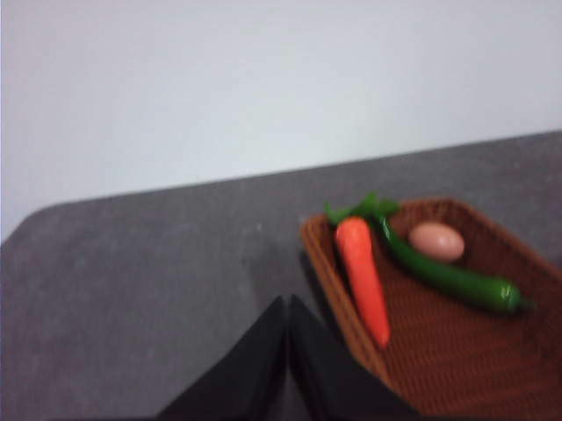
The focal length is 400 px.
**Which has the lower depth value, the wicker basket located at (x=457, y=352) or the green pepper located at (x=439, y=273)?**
The wicker basket.

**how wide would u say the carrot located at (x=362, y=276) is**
About 2.8cm.

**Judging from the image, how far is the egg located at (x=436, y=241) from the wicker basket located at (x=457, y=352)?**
About 12.4cm.

